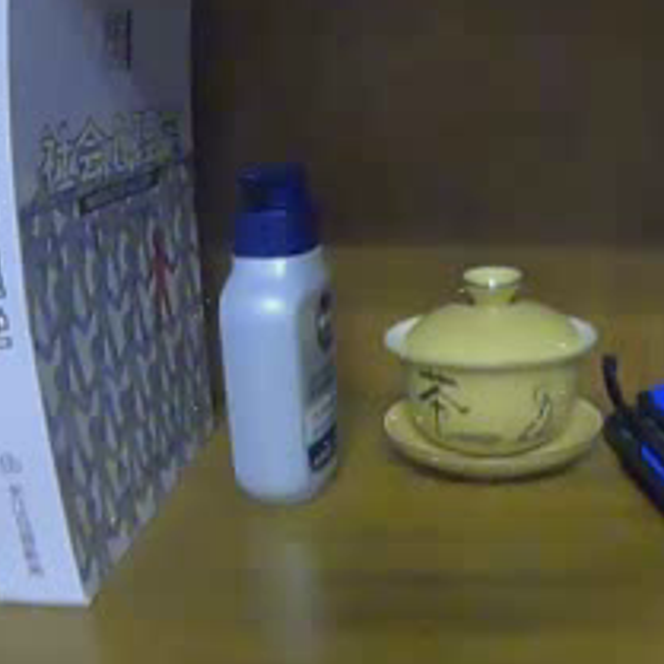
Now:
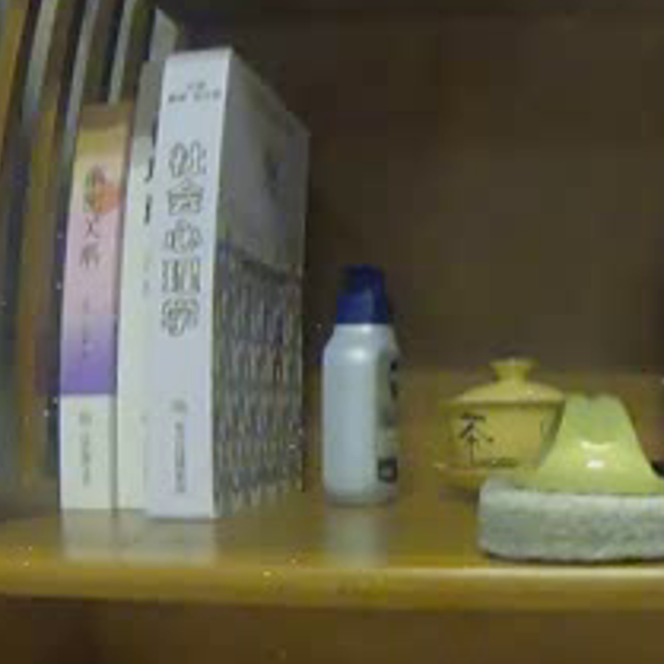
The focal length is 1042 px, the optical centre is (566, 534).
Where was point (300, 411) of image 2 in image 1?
[202, 353]
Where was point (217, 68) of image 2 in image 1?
out of view
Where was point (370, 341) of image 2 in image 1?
[287, 281]
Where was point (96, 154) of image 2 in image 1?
out of view
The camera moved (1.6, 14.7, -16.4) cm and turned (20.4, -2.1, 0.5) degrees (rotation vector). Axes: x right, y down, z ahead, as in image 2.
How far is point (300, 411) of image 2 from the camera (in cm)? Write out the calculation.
Match in image 1: (202, 353)
Lens distortion: too large to triangulate
Depth ≈ 61.5 cm
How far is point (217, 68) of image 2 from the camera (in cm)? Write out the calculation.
Match in image 1: out of view, so can't triangulate
Depth ≈ 43.1 cm
